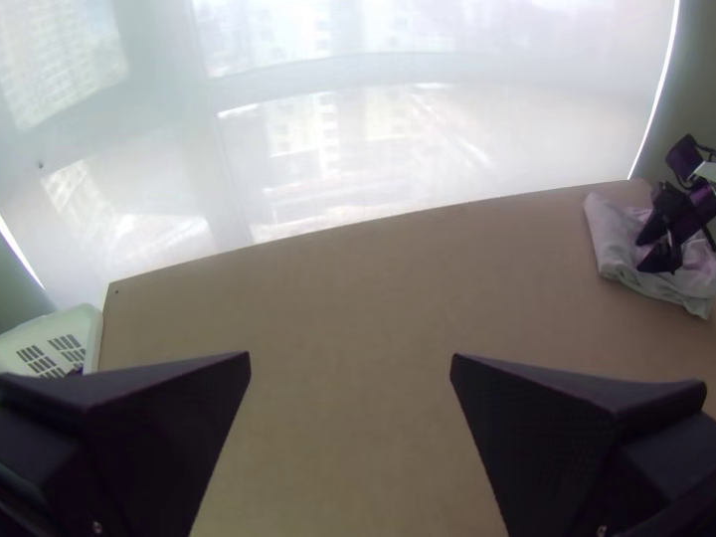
Please estimate how far pixel [232, 470] lies from pixel [149, 168]. In mm, please. Digits only.
Answer: 554
Which one is less deep in the scene, pixel [600, 275] or pixel [149, 168]?
Answer: pixel [600, 275]
Let me know how far beyond pixel [232, 470] pixel [273, 156] sits along the viewing direction. In mm, please. Digits only.
Answer: 338
How distant is pixel [496, 356] from pixel [584, 346], in mm? Digits only.
Answer: 130
What distance separates pixel [139, 489] from the camera, in mm? Digits only.
Answer: 45
Can you tell how far pixel [496, 356] is from the camera, in mm? Digits only.
Answer: 370
